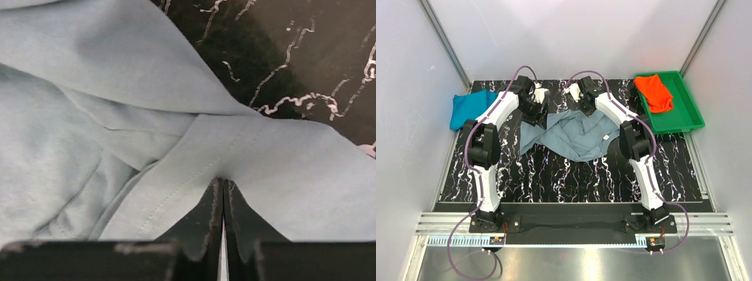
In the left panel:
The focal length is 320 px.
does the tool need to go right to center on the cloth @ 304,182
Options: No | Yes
Yes

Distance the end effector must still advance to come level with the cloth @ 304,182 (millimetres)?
10 millimetres.

